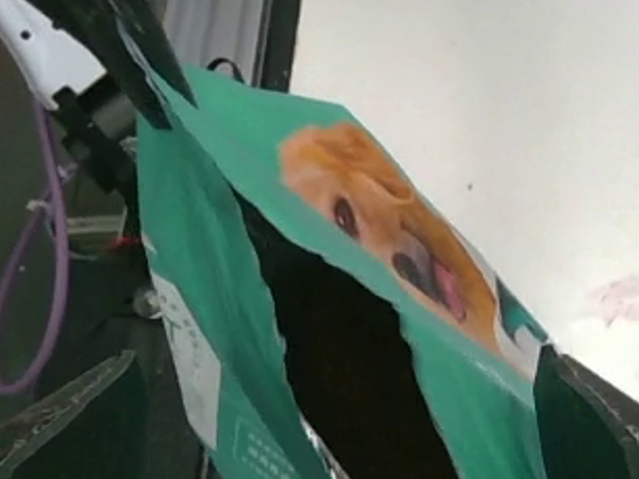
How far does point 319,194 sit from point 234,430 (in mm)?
75

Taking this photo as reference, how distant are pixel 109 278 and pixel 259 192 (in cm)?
42.7

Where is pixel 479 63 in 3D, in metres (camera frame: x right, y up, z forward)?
(0.126, 0.137, 0.637)

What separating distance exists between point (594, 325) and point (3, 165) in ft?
1.592

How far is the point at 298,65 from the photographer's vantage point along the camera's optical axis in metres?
0.678

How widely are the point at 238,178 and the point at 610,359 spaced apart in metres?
0.360

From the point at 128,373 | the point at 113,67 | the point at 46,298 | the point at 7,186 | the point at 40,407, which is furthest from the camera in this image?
the point at 7,186

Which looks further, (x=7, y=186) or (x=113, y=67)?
(x=7, y=186)

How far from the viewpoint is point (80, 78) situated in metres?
0.493

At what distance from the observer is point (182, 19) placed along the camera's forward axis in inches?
28.98

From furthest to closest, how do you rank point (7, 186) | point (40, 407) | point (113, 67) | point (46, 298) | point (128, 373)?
point (7, 186) > point (46, 298) > point (113, 67) > point (128, 373) > point (40, 407)

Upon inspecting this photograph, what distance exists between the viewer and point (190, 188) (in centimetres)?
22.9

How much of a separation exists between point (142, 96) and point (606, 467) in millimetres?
152

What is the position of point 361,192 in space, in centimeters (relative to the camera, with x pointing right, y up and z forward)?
(1.4, 1.5, 26.6)

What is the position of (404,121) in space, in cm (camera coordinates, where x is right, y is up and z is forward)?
(6.6, 8.9, 62.5)

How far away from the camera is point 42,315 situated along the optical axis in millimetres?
610

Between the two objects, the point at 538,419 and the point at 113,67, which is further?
the point at 113,67

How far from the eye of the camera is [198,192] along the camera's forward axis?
0.226m

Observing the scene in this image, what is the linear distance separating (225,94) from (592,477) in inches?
6.69

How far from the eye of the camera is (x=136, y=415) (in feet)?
0.471

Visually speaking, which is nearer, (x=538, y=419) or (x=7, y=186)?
(x=538, y=419)

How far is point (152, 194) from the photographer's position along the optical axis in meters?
0.242

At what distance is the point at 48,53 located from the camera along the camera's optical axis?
484mm
